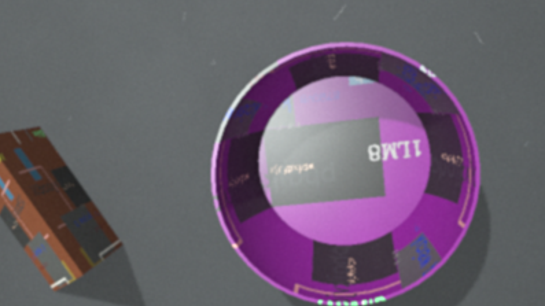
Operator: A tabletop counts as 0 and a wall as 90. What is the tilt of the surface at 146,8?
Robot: 0°
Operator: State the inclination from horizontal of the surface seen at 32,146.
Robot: 90°
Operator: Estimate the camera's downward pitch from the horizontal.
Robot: 81°
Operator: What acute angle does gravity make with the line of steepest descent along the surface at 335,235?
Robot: 90°
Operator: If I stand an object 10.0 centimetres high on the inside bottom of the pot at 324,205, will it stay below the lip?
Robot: No
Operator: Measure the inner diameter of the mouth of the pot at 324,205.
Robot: 11.0 centimetres
